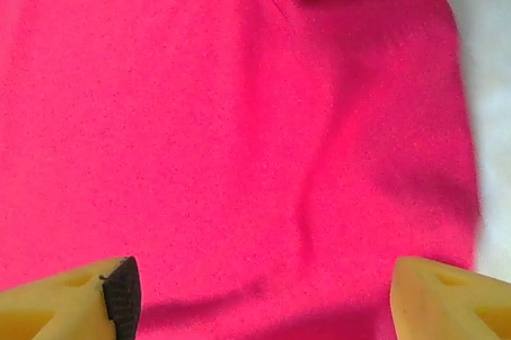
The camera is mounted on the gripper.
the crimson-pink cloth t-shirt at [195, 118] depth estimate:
279 millimeters
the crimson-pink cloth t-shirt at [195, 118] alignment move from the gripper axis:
41 millimeters to the left, 53 millimeters down
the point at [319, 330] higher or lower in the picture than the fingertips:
lower
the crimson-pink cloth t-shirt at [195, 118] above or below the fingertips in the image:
above
